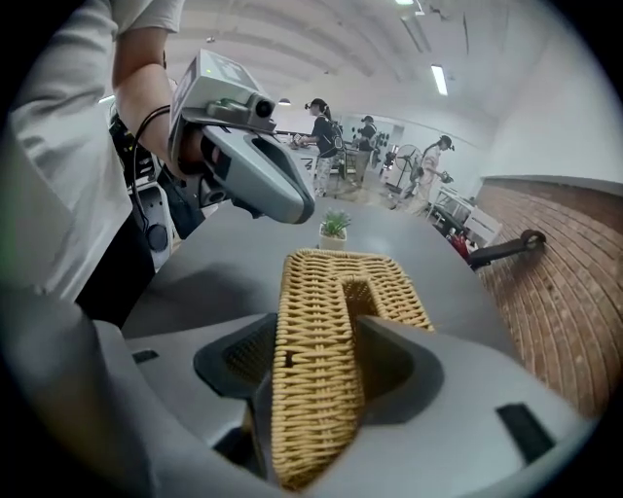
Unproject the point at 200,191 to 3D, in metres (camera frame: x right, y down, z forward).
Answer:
(-0.122, -0.055, 0.125)

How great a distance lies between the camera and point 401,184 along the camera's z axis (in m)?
3.940

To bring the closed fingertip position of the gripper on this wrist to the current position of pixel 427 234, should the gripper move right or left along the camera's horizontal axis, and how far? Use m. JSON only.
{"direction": "right", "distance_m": 0.410}

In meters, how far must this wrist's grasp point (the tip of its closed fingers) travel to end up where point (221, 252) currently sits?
0.230

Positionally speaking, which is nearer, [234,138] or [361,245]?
[234,138]

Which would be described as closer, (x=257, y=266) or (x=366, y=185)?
(x=257, y=266)

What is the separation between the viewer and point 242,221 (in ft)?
1.117

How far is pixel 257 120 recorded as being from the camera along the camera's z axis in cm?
12.0

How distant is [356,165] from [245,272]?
3994mm

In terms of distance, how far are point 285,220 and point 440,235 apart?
63.0 centimetres

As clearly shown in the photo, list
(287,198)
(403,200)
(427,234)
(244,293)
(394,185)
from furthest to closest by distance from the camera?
(394,185) > (403,200) > (427,234) > (244,293) > (287,198)

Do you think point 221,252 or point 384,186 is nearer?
point 221,252

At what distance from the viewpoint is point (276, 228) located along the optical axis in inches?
13.35

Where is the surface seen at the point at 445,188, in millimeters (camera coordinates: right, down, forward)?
(3458, -1487, 3016)

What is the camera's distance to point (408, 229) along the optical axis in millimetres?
457

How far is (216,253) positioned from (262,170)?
0.768ft

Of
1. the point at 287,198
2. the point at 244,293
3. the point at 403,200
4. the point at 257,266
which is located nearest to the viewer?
the point at 287,198

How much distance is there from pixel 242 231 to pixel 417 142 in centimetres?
512.4

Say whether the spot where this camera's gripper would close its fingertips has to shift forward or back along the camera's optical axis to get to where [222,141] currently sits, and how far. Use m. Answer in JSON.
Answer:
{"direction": "back", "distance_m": 0.024}

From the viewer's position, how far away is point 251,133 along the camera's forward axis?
0.116 m

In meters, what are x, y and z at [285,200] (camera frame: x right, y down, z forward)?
(-0.019, -0.027, 0.090)

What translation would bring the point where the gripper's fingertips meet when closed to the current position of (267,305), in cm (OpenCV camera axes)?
(-6.2, 3.5, 8.6)

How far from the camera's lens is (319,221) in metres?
0.393

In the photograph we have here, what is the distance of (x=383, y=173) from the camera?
421.5 cm

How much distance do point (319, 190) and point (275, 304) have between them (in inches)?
92.75

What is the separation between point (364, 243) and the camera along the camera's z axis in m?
0.346

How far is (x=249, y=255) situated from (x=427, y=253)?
1.491 feet
